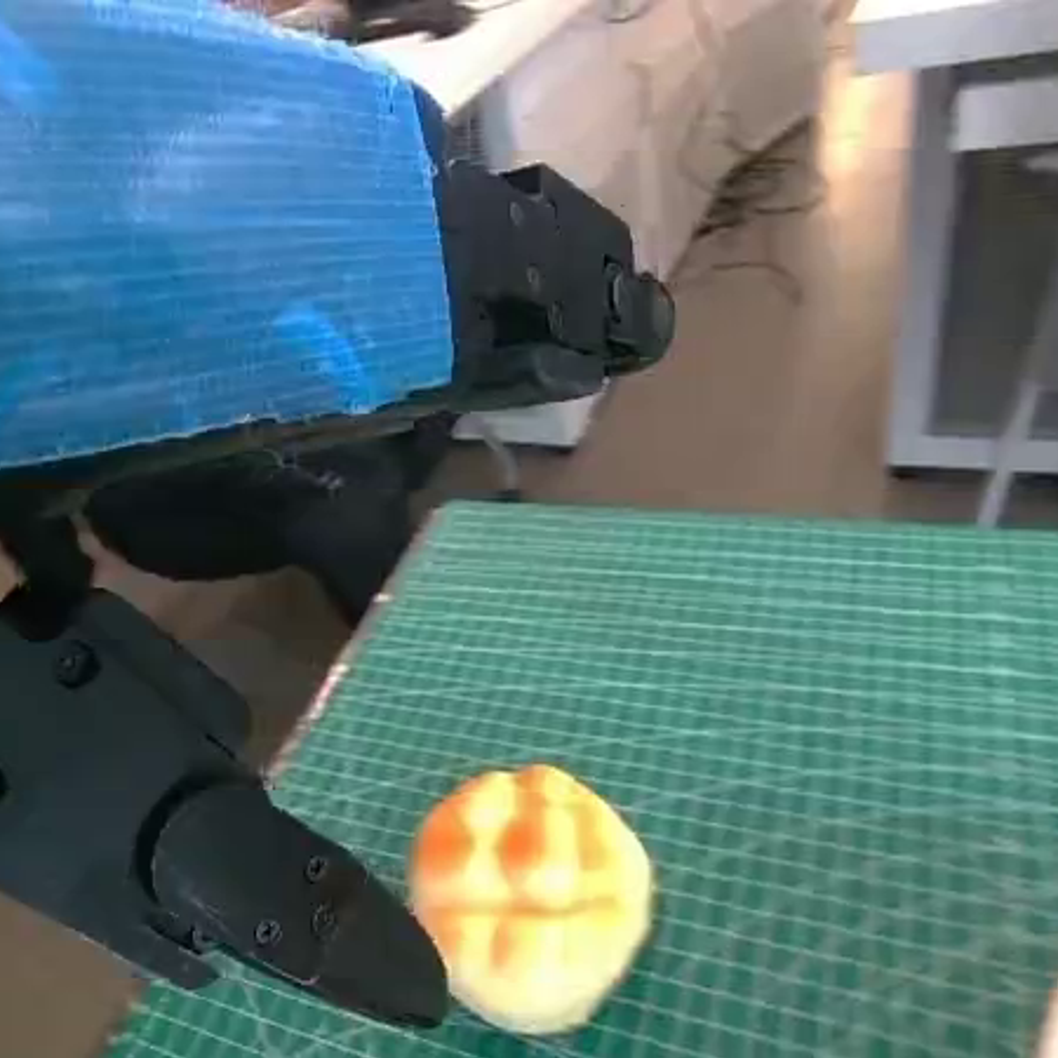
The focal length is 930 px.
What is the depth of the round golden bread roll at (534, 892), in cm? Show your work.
Real span ≈ 7.7 cm
Opposite edges: (477, 774), (593, 1013)
Span in the image = √((593 - 477)² + (1013 - 774)²) = 266 px
Distance from the camera = focal length × real span / span in the image = 930 × 7.7 / 266 = 26.9 cm
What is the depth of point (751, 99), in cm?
249.5
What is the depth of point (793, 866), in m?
0.298
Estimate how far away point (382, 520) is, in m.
1.077
